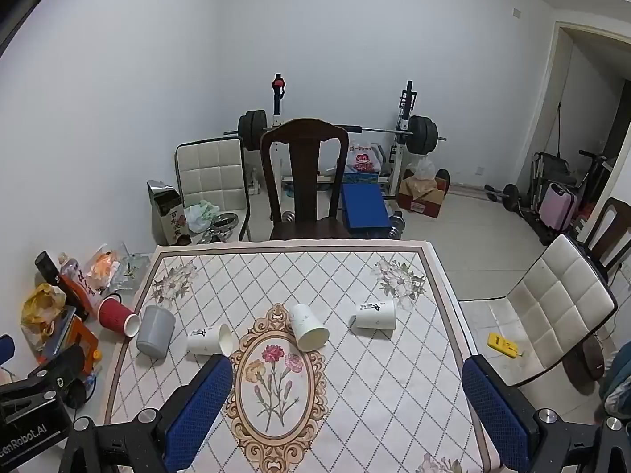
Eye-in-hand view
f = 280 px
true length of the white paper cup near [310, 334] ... 103 mm
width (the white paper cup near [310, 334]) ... 61 mm
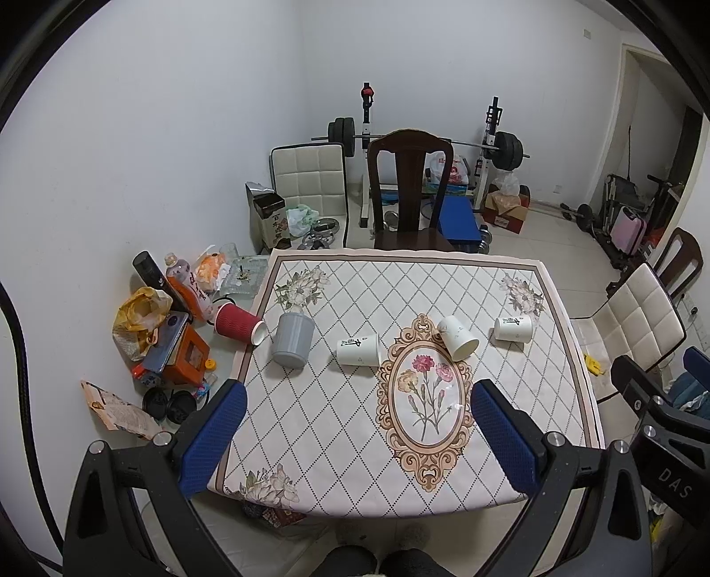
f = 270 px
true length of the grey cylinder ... 122 mm
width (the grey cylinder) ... 78 mm
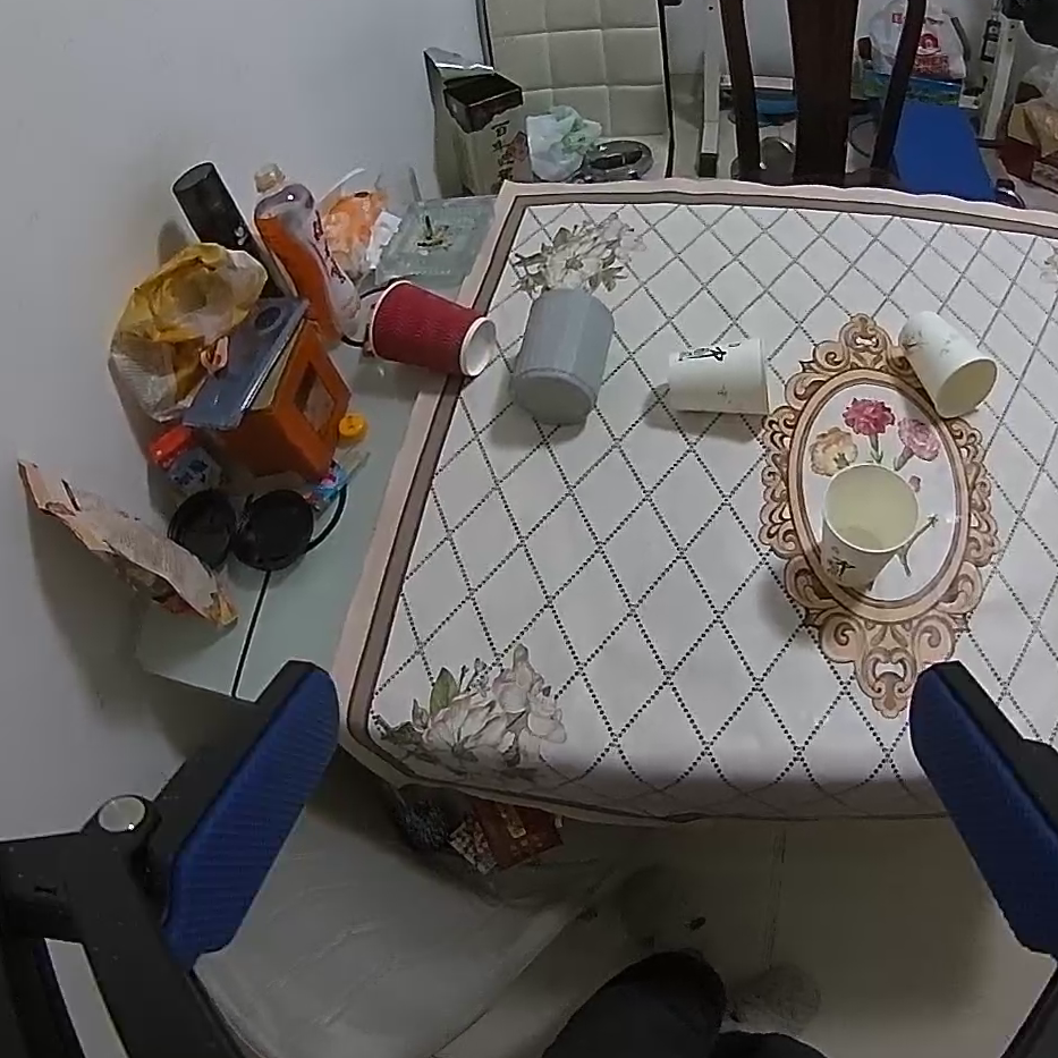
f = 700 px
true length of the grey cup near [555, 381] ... 128 mm
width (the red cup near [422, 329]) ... 73 mm
